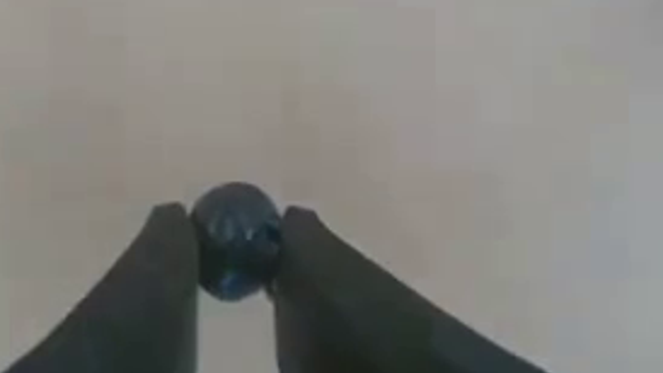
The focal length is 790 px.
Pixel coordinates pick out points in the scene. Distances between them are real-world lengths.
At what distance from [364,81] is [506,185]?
4.1 cm

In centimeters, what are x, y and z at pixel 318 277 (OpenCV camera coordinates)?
(-0.2, 1.0, 8.7)

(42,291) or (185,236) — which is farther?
(42,291)

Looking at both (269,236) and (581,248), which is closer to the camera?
(269,236)

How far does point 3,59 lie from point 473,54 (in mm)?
115

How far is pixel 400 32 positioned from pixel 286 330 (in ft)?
0.374

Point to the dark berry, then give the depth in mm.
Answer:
(235, 240), 106 mm

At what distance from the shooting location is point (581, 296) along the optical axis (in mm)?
198

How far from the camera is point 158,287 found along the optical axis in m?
0.080

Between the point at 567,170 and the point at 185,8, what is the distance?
98 mm

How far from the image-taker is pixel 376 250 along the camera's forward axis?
19.5 centimetres

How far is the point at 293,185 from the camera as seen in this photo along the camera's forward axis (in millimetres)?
193

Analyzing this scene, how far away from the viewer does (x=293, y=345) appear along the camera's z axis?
0.304ft

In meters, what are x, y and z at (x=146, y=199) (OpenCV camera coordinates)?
(-0.045, 0.003, 0.190)

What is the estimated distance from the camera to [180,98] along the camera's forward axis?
191 mm

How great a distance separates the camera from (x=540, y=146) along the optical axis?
0.197 meters

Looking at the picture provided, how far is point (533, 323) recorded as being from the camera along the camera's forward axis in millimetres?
198
